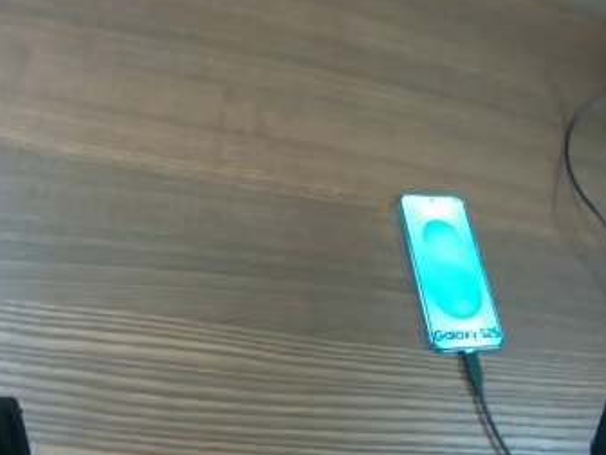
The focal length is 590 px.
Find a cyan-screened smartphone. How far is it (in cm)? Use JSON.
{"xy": [464, 329], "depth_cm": 48.6}
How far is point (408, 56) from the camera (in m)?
0.638
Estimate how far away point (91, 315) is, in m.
0.394
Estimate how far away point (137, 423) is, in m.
0.373
